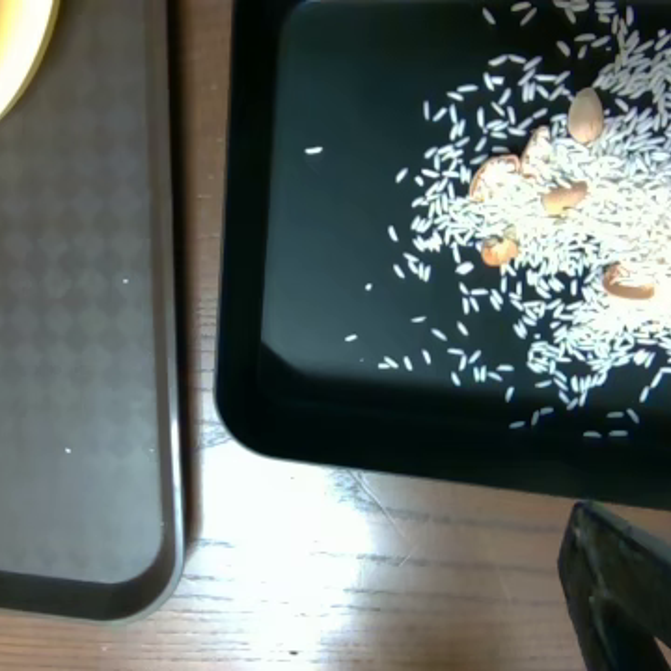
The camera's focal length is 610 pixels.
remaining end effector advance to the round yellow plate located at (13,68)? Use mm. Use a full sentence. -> The forward offset of the round yellow plate located at (13,68) from the gripper's fingertips along the gripper's axis is 187 millimeters.
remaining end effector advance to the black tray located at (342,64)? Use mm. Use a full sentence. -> The forward offset of the black tray located at (342,64) from the gripper's fingertips along the gripper's axis is 186 millimeters.
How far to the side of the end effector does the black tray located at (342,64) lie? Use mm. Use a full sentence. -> The side offset from the fingertips to the black tray located at (342,64) works out to 33 millimeters to the right.
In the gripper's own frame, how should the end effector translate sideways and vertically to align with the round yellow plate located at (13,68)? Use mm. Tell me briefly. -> Shift 97 millimeters to the left and 68 millimeters up.
